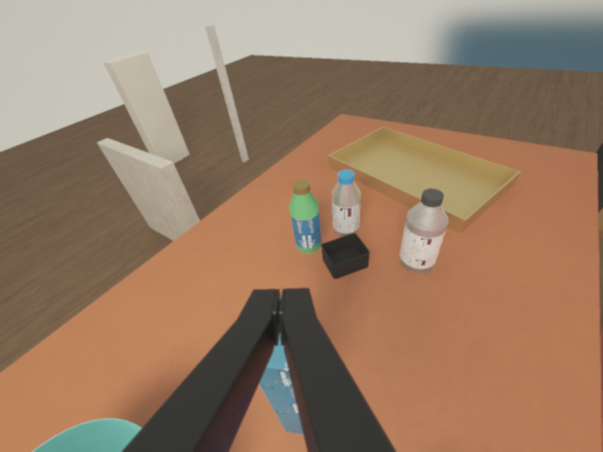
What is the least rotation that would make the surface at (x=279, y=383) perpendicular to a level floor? 0 degrees
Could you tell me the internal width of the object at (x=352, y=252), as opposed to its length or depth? 55 millimetres
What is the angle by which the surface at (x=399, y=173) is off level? 0 degrees
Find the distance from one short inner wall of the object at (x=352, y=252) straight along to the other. 69 millimetres
